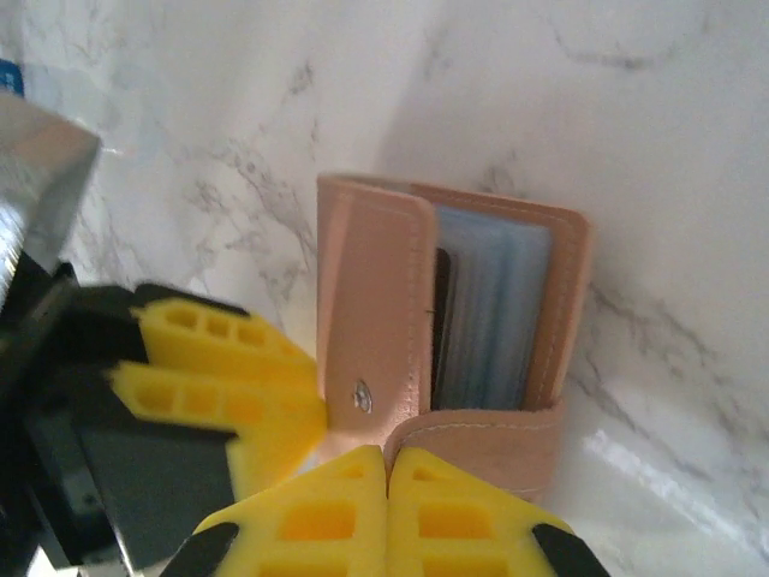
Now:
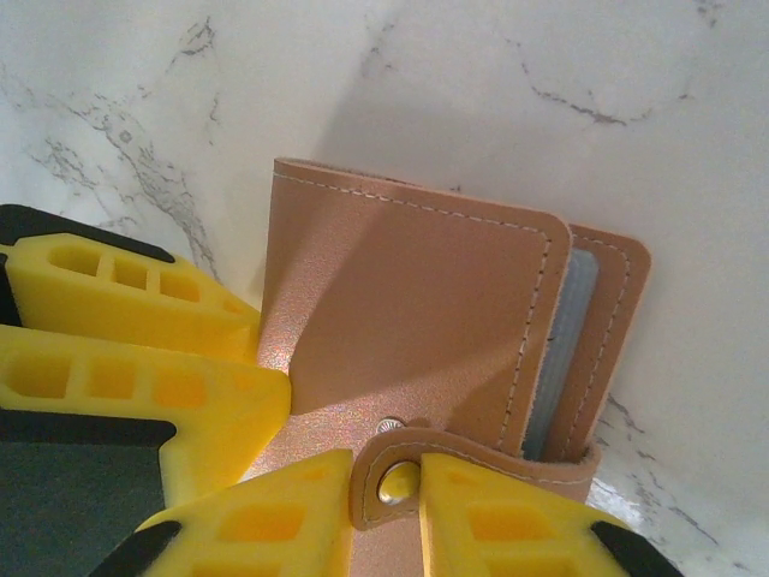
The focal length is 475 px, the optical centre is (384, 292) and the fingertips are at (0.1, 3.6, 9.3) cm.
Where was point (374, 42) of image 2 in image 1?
[432, 48]
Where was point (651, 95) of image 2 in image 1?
[675, 26]
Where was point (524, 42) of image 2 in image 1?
[554, 16]
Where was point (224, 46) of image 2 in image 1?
[319, 80]
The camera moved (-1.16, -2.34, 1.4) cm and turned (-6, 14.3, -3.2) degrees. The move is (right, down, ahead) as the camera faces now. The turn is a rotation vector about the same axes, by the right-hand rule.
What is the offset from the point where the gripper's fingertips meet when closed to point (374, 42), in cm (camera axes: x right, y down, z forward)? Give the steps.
In image 1: (432, 48)
Lens distortion: small
With the camera's turn undone = (432, 48) rotated by (6, -14.3, 3.2) degrees = (328, -20)
Shift in y = -20 - 42 = -62 px
Pixels from centre = -20 - 292 = -312 px
Depth = (focal length * move down - pixels from centre * move ahead) / shift = (475 * (-2.34) - (-312) * 1.4) / (-62) = (-1111.5 - (-436.8)) / (-62) = -674.7 / (-62) = 10.9 cm
Right of the camera = (x - centre x) * depth / focal length = (374 - 384) * 10.9 / 475 = -0.2 cm
Down from the camera = (y - centre y) * depth / focal length = (42 - 292) * 10.9 / 475 = -5.7 cm
From the fingertips = (right, down, depth) - fingertips = (-0.2, -5.7, 10.9) - (0.1, 3.6, 9.3) = (-0.3, -9.3, 1.6) cm
Between the fingers? no
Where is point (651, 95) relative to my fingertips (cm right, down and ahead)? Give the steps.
In image 1: (675, 26)
Lens distortion: small
With the camera's turn undone = (675, 26) rotated by (6, -14.3, 3.2) degrees = (557, 6)
Shift in x = 557 - 651 = -94 px
Pixels from centre = 557 - 384 = 173 px
Depth = (focal length * move right - pixels from centre * move ahead) / shift = (475 * (-1.16) - 173 * 1.4) / (-94) = (-551 - 242.2) / (-94) = -793.2 / (-94) = 8.4 cm
Right of the camera = (x - centre x) * depth / focal length = (651 - 384) * 8.4 / 475 = 4.7 cm
Down from the camera = (y - centre y) * depth / focal length = (95 - 292) * 8.4 / 475 = -3.5 cm
From the fingertips = (right, down, depth) - fingertips = (4.7, -3.5, 8.4) - (0.1, 3.6, 9.3) = (4.6, -7.1, -0.9) cm
Between the fingers? no
